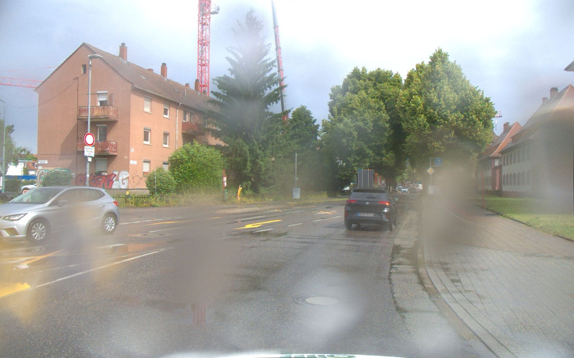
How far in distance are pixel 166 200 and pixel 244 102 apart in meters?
18.4

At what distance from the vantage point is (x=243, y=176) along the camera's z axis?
4714cm

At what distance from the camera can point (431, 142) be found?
121 feet

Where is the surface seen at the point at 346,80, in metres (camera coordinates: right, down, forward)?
(7.94, -13.09, 69.24)

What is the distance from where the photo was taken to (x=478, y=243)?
13.7 m

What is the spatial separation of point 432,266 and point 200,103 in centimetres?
5062

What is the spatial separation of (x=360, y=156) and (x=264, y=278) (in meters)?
51.0

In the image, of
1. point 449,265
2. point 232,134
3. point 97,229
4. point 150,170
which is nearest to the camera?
point 449,265

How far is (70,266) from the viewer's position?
901 centimetres

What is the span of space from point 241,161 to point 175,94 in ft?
39.3

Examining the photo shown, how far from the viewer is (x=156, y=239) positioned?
13.7 meters

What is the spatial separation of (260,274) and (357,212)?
911 cm

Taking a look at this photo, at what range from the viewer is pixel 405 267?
379 inches

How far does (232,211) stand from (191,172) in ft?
57.3

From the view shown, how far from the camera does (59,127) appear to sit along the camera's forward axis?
42777mm

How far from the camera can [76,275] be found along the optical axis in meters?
8.00

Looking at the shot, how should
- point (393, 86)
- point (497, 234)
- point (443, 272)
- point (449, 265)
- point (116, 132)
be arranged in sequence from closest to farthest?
point (443, 272) < point (449, 265) < point (497, 234) < point (116, 132) < point (393, 86)

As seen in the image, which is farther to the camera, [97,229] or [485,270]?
[97,229]

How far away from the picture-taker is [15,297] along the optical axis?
663cm

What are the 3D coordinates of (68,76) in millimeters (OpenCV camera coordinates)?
(-19776, -8423, 42669)

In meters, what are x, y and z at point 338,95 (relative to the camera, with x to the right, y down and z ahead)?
(6.39, -10.65, 66.41)

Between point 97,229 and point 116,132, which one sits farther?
point 116,132

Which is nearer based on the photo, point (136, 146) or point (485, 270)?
point (485, 270)
